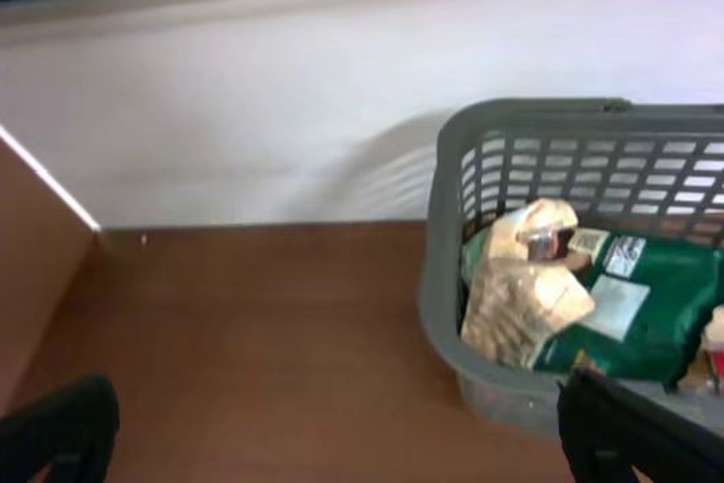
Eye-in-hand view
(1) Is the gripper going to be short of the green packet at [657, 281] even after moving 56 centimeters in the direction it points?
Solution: no
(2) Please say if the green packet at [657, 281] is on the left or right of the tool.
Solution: Right for the green packet at [657, 281].
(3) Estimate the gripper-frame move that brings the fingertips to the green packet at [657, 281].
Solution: Move the gripper 29.0 centimeters to the right, 13.9 centimeters down and 27.9 centimeters forward.
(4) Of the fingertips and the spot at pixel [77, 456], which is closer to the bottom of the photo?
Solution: The spot at pixel [77, 456] is closer to the bottom edge than the fingertips.
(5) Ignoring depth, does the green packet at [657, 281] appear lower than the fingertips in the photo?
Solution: No.
